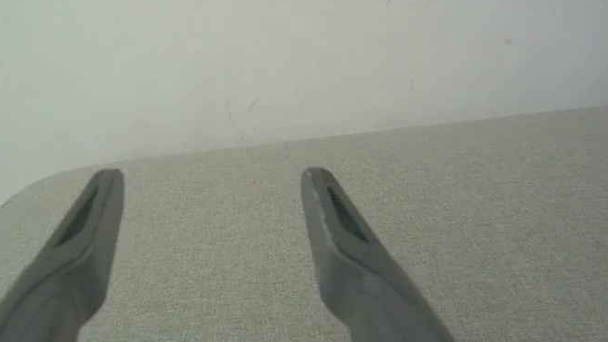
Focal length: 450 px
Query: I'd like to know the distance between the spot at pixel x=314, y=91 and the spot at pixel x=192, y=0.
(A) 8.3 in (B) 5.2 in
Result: (A)
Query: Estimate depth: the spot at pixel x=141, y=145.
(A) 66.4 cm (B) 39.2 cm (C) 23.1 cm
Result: (A)
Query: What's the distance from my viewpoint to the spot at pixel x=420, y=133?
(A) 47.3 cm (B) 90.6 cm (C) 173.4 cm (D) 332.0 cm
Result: (A)
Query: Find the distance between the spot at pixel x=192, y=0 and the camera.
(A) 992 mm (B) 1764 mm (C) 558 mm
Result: (C)
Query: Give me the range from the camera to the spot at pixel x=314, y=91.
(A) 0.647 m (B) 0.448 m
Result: (A)
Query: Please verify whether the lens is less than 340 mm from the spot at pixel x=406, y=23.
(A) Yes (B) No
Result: (B)
